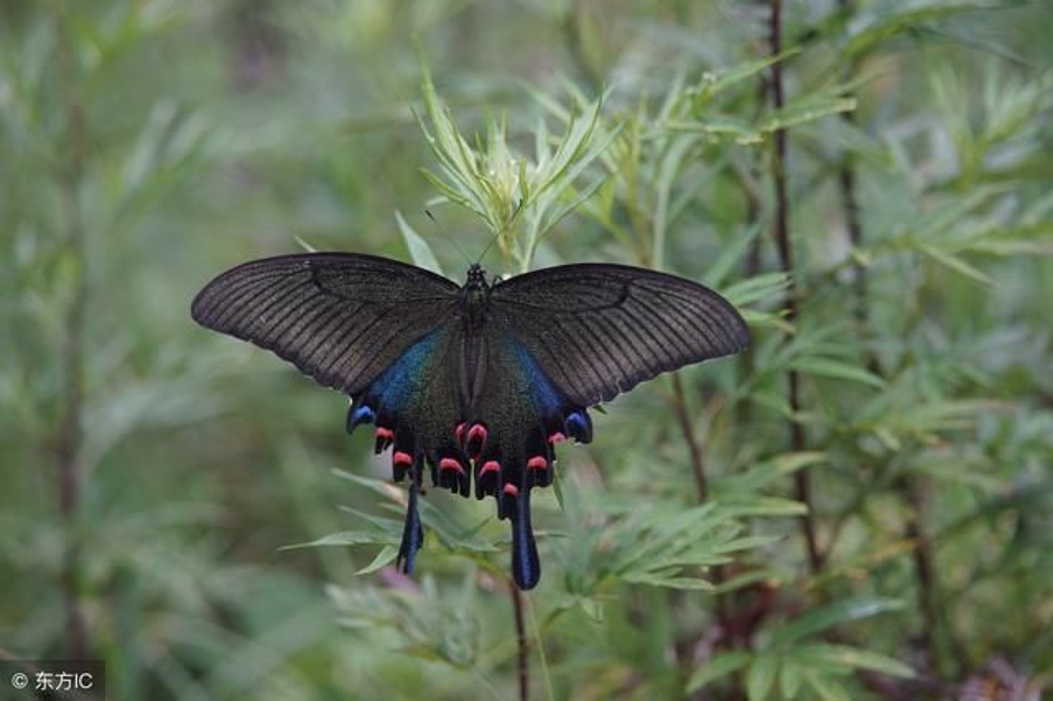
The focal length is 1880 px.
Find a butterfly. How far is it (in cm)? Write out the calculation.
Position in the image: (473, 361)
Endpoints: (191, 311), (744, 346)
Size in the image = √((744 - 191)² + (346 - 311)²) = 554 px
Physical size ≈ 10.3 cm
Distance = focal length · physical size / size in the image = 1880 · 10.3 / 554 = 35.0 cm
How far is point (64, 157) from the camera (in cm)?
51.5
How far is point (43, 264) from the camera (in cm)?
50.7
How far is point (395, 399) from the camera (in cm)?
35.4
